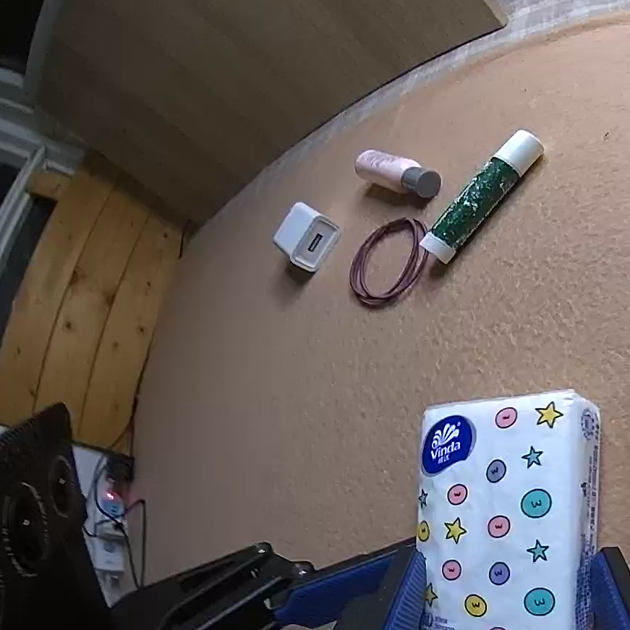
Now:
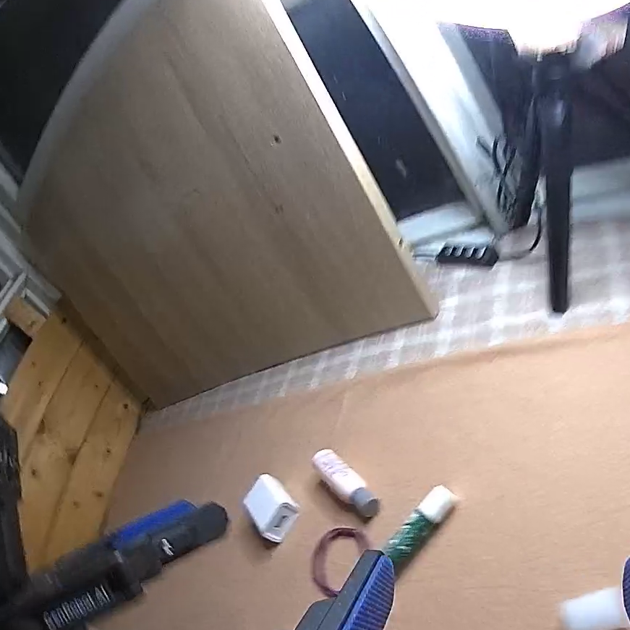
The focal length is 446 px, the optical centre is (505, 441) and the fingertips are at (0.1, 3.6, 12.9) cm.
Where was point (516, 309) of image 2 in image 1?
[600, 1]
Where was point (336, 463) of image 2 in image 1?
[384, 156]
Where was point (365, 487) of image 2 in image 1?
[420, 166]
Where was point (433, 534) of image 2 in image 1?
[513, 191]
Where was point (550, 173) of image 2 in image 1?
out of view
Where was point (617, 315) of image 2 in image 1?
out of view
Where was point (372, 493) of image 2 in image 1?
[429, 168]
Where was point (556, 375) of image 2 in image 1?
out of view
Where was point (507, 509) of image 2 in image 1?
[617, 146]
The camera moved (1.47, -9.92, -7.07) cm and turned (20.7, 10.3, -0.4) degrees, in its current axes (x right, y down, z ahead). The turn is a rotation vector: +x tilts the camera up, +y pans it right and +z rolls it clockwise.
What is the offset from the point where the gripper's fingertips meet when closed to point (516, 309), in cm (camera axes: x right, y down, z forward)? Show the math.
Match in image 1: (600, 1)
Lens distortion: too large to triangulate
Depth by eye ≈ 34.6 cm
Right of the camera ≈ 0.9 cm
Down from the camera ≈ -10.6 cm
Offset = (right, down, depth) - fingertips = (0.9, -10.6, 34.6) - (0.1, 3.6, 12.9) = (0.8, -14.2, 21.7) cm
Between the fingers? no
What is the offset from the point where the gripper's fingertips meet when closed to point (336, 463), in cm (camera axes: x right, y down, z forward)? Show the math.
Match in image 1: (384, 156)
Lens distortion: too large to triangulate
Depth by eye ≈ 31.4 cm
Right of the camera ≈ -12.5 cm
Down from the camera ≈ 1.6 cm
Offset = (right, down, depth) - fingertips = (-12.5, 1.6, 31.4) - (0.1, 3.6, 12.9) = (-12.6, -2.0, 18.5) cm
Between the fingers? no
